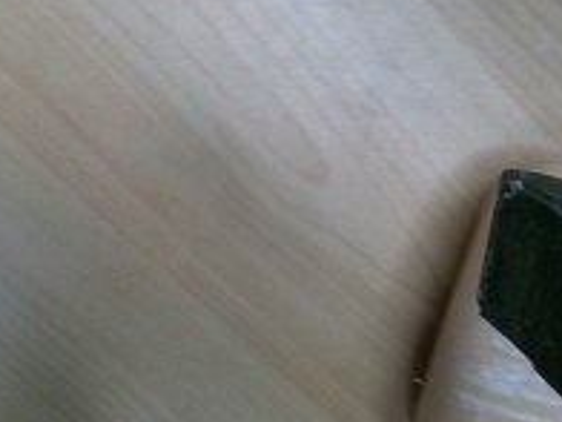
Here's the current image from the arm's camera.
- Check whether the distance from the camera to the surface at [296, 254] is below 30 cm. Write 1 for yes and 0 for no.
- 1
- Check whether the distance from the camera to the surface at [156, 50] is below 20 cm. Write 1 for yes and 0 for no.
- 1
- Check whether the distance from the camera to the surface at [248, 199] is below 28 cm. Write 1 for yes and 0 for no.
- 1
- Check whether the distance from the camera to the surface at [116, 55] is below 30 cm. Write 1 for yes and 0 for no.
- 1
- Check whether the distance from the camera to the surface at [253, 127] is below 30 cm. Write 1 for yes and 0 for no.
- 1
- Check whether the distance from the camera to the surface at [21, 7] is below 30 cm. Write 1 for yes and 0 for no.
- 1
